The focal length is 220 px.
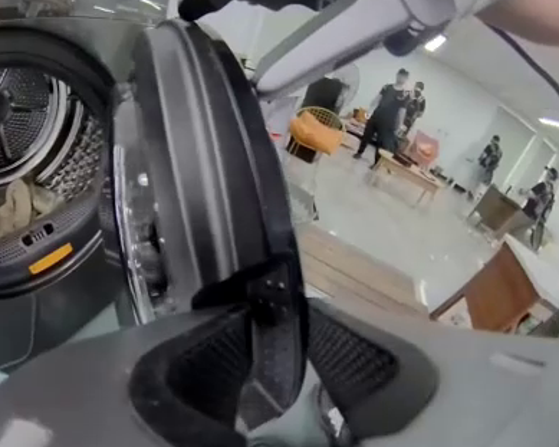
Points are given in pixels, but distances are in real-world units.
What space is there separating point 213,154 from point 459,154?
5699 millimetres

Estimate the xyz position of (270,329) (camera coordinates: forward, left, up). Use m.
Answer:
(0.103, 0.004, -0.053)

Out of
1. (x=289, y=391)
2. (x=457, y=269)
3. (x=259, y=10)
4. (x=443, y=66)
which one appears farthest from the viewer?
(x=443, y=66)

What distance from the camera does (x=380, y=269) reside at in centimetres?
132.5

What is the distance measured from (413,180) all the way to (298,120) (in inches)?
63.90

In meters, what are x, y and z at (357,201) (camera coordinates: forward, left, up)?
(2.178, -0.809, 0.215)

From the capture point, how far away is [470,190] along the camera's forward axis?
3947 mm

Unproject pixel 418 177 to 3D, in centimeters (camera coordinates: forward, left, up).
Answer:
(231.5, -168.2, 51.9)

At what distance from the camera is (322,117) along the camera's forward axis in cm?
199.3

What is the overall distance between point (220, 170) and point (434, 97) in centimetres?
564.5

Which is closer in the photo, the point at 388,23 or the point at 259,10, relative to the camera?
the point at 388,23

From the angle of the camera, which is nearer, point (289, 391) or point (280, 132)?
point (289, 391)

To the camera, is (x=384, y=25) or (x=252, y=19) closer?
(x=384, y=25)

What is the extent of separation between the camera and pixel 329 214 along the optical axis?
181.6 cm

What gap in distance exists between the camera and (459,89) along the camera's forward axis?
341.8 centimetres

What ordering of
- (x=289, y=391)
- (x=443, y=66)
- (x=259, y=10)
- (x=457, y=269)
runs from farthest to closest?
1. (x=443, y=66)
2. (x=457, y=269)
3. (x=259, y=10)
4. (x=289, y=391)

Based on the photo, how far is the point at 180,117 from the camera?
3.05 inches

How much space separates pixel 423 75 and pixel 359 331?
18.497 ft

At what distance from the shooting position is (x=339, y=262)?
3.987 ft

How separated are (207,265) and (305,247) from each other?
3.698 feet

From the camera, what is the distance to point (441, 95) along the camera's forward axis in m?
3.583

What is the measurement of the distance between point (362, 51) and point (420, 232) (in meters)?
2.577

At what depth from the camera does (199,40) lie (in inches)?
3.16
